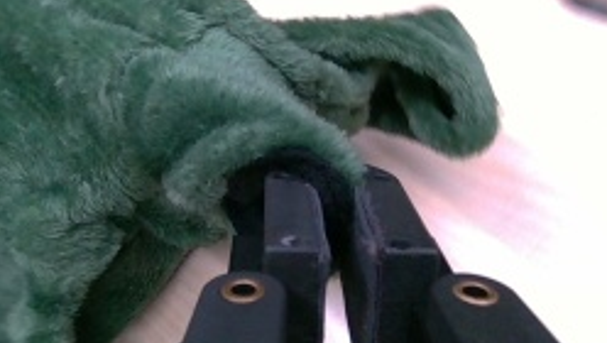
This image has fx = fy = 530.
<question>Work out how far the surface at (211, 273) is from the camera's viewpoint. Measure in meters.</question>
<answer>0.207 meters or so.</answer>
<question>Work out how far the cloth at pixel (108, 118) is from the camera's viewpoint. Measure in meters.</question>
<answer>0.126 meters or so.</answer>
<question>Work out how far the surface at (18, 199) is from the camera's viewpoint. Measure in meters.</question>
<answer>0.141 meters or so.</answer>
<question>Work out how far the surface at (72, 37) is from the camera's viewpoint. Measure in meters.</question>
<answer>0.126 meters or so.</answer>
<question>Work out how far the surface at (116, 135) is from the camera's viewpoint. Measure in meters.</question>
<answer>0.127 meters or so.</answer>
